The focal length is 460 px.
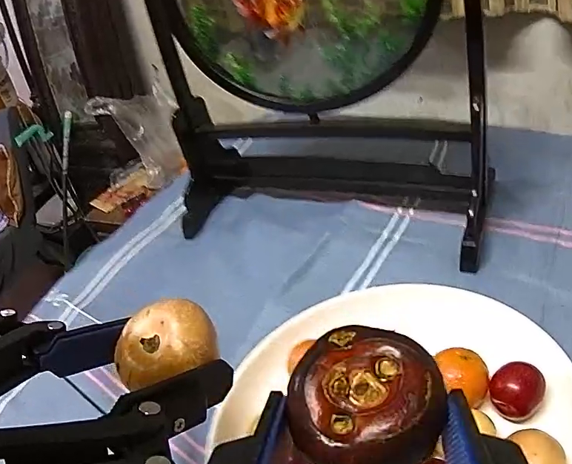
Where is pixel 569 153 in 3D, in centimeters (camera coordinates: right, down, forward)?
(33.7, -10.6, 47.2)

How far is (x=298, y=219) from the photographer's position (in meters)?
0.518

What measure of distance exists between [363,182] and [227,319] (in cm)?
20.4

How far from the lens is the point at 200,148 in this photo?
567 mm

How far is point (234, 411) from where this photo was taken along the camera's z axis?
310 millimetres

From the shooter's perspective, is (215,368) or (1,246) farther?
(1,246)

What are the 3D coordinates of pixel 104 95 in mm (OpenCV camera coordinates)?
(-655, -493, 1485)

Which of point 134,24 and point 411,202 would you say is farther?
point 134,24

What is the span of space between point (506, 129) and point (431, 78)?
1.792 ft

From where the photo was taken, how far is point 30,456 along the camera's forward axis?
9.8cm

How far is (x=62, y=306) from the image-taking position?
505mm

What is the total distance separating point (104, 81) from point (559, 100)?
55.43 inches

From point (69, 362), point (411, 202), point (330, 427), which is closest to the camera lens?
point (330, 427)

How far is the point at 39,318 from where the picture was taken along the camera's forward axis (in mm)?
501

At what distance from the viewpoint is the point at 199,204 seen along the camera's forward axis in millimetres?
576

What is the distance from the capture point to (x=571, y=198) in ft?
1.349

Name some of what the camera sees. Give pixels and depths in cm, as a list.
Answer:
- mangosteen [367,401]: 10.4 cm

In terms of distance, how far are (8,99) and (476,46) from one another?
229.8 cm
